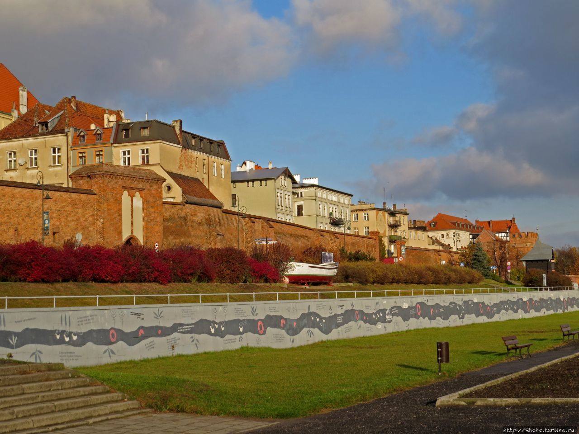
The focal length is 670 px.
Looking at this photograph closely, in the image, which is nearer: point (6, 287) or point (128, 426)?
point (128, 426)

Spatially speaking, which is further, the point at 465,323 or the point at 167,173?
the point at 167,173

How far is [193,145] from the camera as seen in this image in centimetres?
7069

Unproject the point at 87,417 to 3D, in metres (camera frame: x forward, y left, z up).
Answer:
(13.70, 4.11, -4.08)

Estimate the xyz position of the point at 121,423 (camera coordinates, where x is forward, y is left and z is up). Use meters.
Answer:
(13.49, 3.36, -4.13)

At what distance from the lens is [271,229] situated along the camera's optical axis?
5916 cm

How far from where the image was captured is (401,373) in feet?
67.1

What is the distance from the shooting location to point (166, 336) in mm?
24453

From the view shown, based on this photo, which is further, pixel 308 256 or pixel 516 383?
pixel 308 256

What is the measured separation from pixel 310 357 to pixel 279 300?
535 cm

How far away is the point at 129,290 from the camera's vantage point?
33875mm

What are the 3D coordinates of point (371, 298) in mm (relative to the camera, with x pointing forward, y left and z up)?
(37500, -4537, -4537)

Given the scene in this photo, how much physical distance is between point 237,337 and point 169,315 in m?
3.86

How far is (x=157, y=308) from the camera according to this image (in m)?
24.2

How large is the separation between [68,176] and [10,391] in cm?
5198

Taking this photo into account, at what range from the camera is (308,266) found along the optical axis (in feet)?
170

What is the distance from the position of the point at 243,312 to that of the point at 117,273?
958cm

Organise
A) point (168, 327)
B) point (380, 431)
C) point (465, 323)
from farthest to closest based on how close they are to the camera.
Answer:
1. point (465, 323)
2. point (168, 327)
3. point (380, 431)

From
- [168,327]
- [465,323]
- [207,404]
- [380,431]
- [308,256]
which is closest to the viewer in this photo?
[380,431]

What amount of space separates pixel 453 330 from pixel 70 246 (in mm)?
22987

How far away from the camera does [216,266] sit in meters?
43.2

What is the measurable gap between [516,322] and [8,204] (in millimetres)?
36282

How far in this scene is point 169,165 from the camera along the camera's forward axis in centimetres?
6569
